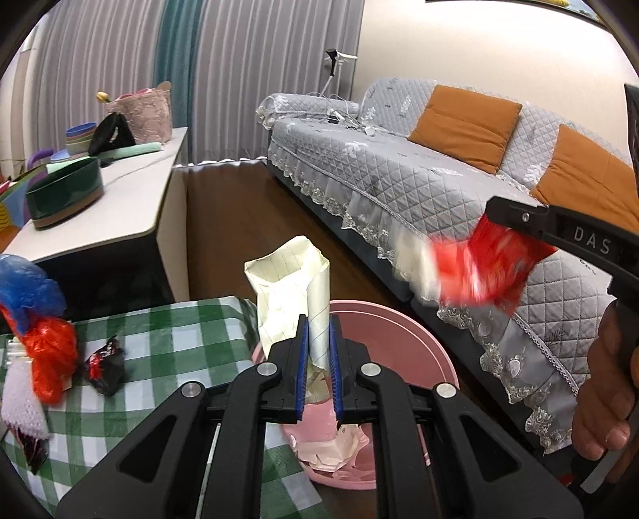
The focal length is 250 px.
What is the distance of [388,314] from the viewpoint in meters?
0.336

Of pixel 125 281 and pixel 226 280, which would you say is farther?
pixel 226 280

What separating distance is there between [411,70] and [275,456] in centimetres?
191.5

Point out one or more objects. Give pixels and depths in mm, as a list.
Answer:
- green-and-white checked tablecloth [168, 347]: 202 mm
- round pink plastic basin [407, 327]: 324 mm
- white sideboard [136, 195]: 256 mm

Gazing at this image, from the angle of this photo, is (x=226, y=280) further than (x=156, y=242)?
Yes

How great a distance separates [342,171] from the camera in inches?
31.14

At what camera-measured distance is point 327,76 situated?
5.659 feet

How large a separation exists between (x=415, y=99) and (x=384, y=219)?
1.070 meters

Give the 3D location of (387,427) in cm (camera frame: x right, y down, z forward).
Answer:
(1.7, 4.2, 4.9)

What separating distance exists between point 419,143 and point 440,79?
1.851ft

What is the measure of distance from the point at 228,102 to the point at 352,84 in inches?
44.17

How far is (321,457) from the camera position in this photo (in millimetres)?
326

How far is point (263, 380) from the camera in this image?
69 millimetres

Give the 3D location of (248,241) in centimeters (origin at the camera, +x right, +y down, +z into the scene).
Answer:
(-28.7, -7.5, 95.8)

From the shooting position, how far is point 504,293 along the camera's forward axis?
0.139 metres

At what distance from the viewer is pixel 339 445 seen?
35.0 cm

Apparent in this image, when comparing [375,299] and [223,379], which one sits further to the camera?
[375,299]

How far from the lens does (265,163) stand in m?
1.924
